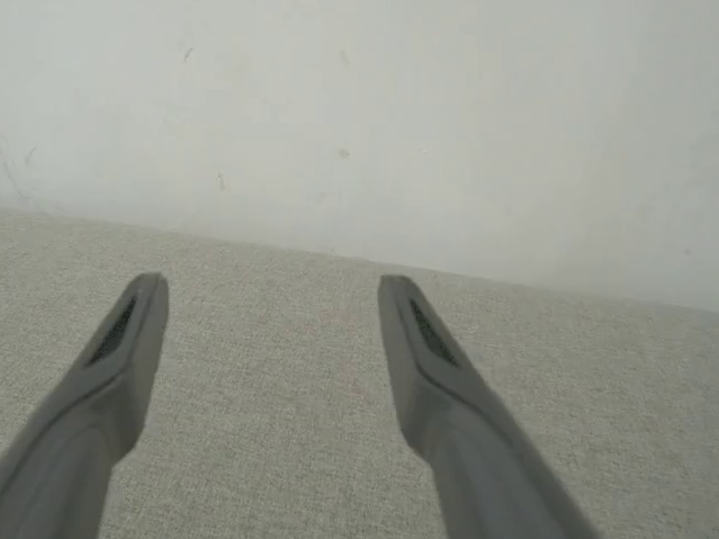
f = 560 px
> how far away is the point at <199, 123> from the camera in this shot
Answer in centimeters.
approximately 52.0 centimeters
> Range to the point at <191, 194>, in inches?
approximately 22.3 inches
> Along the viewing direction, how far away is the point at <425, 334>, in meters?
approximately 0.098 meters
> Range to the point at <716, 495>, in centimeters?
approximately 29.2 centimeters
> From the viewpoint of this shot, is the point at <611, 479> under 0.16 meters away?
no
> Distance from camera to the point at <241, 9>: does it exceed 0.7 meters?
no
